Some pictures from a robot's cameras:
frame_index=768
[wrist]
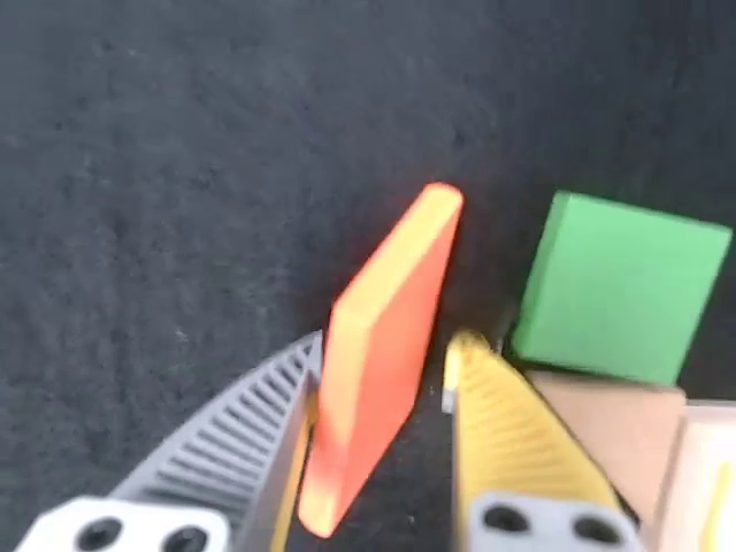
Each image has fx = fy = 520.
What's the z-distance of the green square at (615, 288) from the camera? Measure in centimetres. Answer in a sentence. The camera depth at the green square at (615, 288) is 10.4 centimetres.
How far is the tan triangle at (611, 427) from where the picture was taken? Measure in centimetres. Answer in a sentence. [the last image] The tan triangle at (611, 427) has a depth from the camera of 11.1 centimetres.
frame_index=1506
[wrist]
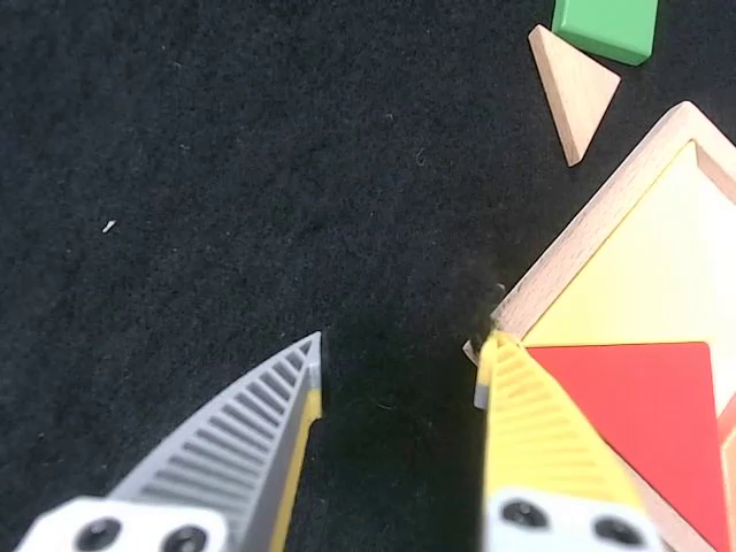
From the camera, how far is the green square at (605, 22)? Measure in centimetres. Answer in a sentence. The distance between the camera and the green square at (605, 22) comes out to 18.1 centimetres.
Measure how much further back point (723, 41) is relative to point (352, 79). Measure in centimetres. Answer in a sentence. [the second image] From the camera, point (723, 41) is more distant than point (352, 79) by 2.7 centimetres.
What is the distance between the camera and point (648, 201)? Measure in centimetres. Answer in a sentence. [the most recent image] Point (648, 201) appears at a camera distance of 17.8 centimetres.
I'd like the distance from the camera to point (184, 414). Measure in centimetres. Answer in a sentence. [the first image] Looking through the camera, point (184, 414) is about 13.1 centimetres away.
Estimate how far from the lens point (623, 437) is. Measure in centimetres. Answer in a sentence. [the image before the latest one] Judging by eye, point (623, 437) is 11.1 centimetres from the camera.
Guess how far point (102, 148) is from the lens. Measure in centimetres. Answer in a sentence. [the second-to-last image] The image puts point (102, 148) at a depth of 11.6 centimetres.
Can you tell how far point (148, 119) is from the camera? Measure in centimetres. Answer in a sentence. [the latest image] The camera depth at point (148, 119) is 15.7 centimetres.
